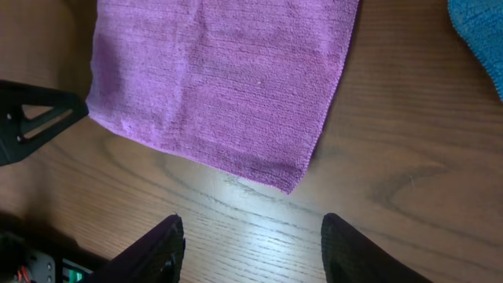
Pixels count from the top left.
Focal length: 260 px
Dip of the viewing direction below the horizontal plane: 69°
